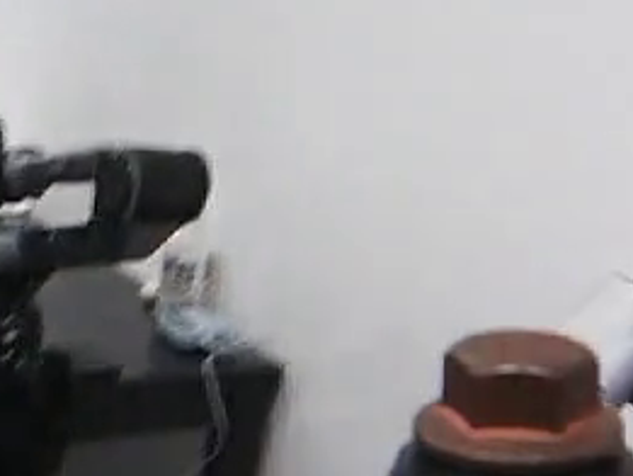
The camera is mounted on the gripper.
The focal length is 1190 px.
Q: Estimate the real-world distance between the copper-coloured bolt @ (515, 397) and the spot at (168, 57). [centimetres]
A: 106.0 centimetres
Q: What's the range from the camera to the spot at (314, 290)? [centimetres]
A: 98.0 centimetres
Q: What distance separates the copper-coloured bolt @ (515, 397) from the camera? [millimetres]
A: 111 millimetres
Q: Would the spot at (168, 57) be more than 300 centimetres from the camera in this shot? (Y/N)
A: N
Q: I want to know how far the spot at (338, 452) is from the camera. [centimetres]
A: 96.1 centimetres
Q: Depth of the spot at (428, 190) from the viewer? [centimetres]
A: 86.9 centimetres
